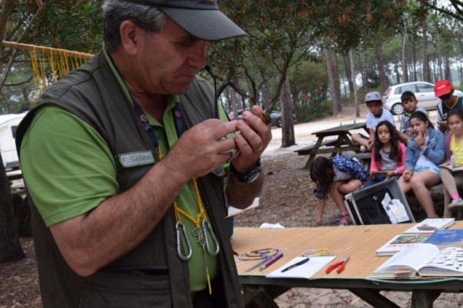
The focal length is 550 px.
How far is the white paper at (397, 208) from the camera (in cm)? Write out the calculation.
Opposite edges: (386, 192), (402, 222)
Actual size across the view ≈ 33.6 cm
Apparent size = √((402 − 386)² + (222 − 192)²) = 34 px
Distance = focal length × actual size ÷ apparent size = 550 × 33.6 ÷ 34 = 543.5 cm
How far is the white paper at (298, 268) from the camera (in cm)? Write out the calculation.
Opposite edges: (265, 276), (335, 256)
Actual size across the view ≈ 36.3 cm
Apparent size = √((335 − 265)² + (276 − 256)²) = 73 px
Distance = focal length × actual size ÷ apparent size = 550 × 36.3 ÷ 73 = 273.5 cm
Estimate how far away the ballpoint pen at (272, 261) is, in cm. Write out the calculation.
Opposite edges: (259, 269), (283, 252)
Actual size across the view ≈ 16.0 cm
Apparent size = √((283 − 259)² + (269 − 252)²) = 29 px
Distance = focal length × actual size ÷ apparent size = 550 × 16.0 ÷ 29 = 303.4 cm
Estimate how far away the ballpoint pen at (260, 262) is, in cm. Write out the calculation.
Opposite edges: (246, 272), (274, 254)
Actual size across the view ≈ 18.1 cm
Apparent size = √((274 − 246)² + (272 − 254)²) = 33 px
Distance = focal length × actual size ÷ apparent size = 550 × 18.1 ÷ 33 = 301.7 cm
